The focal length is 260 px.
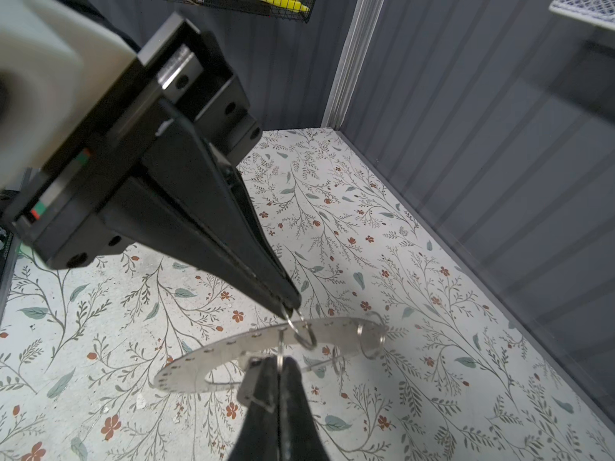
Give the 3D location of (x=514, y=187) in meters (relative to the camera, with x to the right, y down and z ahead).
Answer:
(0.349, -0.069, 0.483)

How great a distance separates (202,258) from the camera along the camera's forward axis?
95 mm

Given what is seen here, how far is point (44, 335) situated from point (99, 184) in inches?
13.37

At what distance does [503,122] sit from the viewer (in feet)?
1.57

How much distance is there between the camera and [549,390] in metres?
0.42

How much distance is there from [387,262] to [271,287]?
0.43 meters

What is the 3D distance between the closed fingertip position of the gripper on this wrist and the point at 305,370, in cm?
25.8

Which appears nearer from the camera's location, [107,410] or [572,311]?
[107,410]

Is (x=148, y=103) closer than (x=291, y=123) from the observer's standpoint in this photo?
Yes

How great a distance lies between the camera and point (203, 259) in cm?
9.5

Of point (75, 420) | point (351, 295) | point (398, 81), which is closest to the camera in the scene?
point (75, 420)

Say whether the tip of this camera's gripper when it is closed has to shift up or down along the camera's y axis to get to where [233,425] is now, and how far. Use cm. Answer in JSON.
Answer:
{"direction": "down", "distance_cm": 15.3}

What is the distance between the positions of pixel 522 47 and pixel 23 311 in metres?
0.79

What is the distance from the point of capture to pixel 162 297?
34.6cm

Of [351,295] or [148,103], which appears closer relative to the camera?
[148,103]

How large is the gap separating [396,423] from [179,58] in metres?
0.40

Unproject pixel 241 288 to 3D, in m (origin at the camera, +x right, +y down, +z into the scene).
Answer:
(-0.027, 0.022, 0.101)

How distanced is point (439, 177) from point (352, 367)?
0.43 metres

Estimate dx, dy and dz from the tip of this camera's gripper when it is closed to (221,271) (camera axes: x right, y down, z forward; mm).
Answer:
(-22, -34, 3)

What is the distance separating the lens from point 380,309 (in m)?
0.43

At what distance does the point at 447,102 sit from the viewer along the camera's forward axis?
0.55 m

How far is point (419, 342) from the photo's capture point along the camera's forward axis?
0.41m

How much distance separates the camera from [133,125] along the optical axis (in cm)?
8.2

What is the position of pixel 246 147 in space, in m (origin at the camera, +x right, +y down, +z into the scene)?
(-0.036, -0.044, 0.143)

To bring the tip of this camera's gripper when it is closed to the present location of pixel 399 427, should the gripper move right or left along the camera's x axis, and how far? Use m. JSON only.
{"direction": "right", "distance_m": 0.120}

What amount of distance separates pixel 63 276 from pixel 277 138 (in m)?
0.53

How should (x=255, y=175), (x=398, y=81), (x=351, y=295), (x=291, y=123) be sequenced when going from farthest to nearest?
(x=291, y=123), (x=398, y=81), (x=255, y=175), (x=351, y=295)
